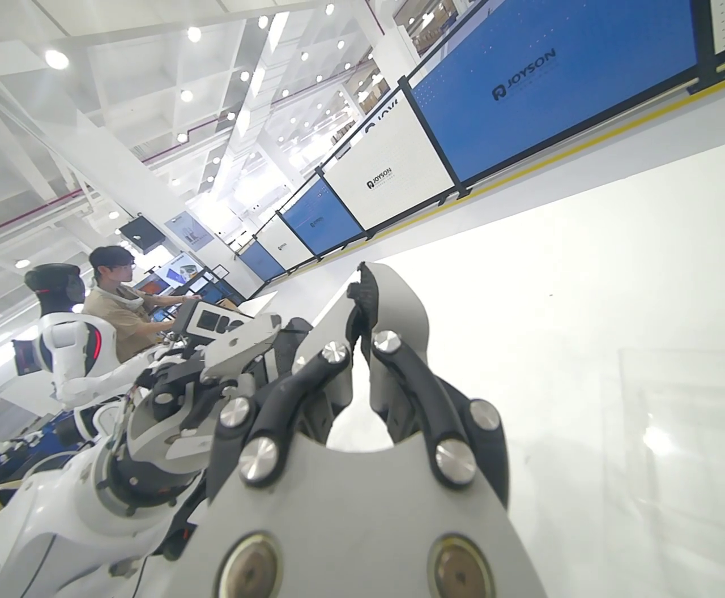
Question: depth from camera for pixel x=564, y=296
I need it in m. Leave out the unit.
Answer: 0.28

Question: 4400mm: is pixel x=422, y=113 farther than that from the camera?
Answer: no

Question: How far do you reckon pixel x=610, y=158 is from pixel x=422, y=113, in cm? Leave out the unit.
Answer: 128

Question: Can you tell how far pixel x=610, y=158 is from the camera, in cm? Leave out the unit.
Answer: 138

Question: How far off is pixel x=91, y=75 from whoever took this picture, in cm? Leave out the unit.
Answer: 367

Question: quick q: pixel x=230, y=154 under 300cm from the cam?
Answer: no

